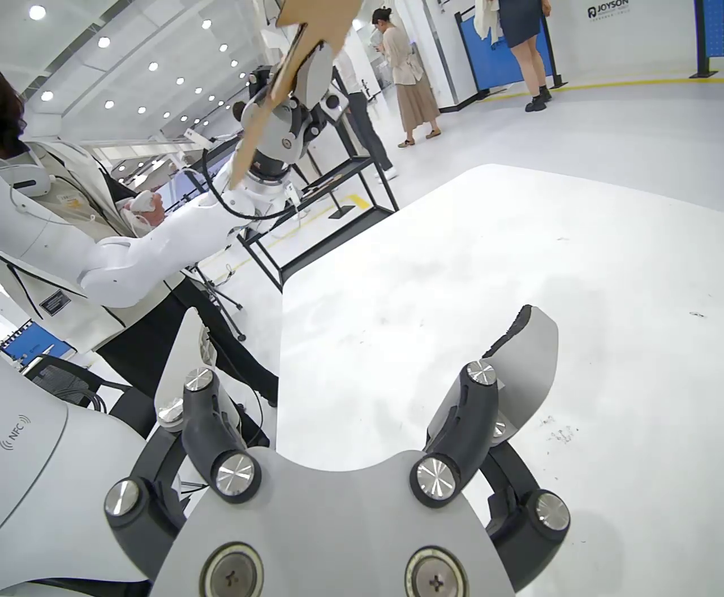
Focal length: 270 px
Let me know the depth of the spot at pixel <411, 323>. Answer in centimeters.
~38.5 centimeters
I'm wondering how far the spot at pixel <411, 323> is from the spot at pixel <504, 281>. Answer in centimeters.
~13.8 centimeters
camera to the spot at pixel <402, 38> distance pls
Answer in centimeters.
~321.6 centimeters
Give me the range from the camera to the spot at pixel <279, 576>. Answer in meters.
~0.048 meters
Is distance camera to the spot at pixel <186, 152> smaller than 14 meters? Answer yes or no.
yes
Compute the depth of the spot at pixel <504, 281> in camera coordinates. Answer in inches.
~13.8 inches
